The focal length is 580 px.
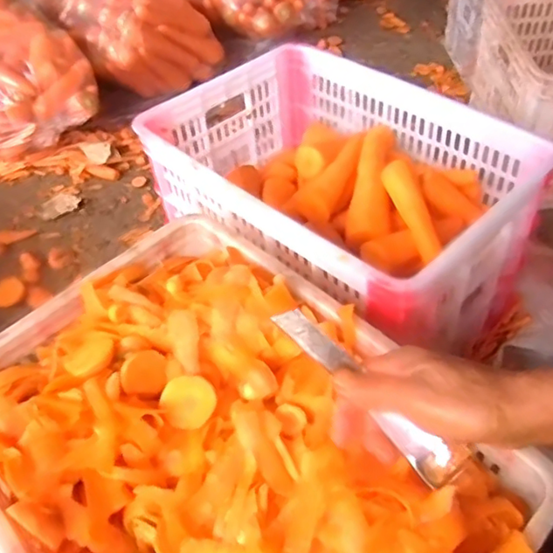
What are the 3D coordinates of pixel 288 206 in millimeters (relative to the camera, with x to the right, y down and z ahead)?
(19, -103, 846)

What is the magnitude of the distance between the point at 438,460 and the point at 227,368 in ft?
0.837

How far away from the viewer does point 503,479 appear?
53.1cm

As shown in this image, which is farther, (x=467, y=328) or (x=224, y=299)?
(x=467, y=328)

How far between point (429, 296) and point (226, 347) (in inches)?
8.72

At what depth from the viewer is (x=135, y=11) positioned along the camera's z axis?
1212 mm

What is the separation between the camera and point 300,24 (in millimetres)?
1423

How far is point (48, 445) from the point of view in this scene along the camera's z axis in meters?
0.526

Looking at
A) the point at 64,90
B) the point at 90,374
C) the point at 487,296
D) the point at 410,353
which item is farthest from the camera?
the point at 64,90

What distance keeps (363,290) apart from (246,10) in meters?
1.033

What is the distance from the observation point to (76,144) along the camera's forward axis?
127.2 cm

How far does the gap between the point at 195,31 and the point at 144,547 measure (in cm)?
114.5

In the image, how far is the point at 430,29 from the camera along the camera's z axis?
59.74 inches

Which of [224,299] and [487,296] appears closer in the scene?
[224,299]

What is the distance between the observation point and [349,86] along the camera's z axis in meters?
0.930

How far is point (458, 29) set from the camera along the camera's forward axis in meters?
1.331

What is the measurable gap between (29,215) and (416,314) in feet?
2.682

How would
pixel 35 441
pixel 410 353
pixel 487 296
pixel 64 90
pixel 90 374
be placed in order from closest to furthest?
pixel 410 353 < pixel 35 441 < pixel 90 374 < pixel 487 296 < pixel 64 90

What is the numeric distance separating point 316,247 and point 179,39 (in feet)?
2.779

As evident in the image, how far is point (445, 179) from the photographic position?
2.628ft

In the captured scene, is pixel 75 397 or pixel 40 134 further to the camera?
pixel 40 134

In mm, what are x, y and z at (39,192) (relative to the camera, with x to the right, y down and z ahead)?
(-463, -167, 1170)

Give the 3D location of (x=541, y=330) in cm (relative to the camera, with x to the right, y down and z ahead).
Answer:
(37.8, 7.7, 81.4)
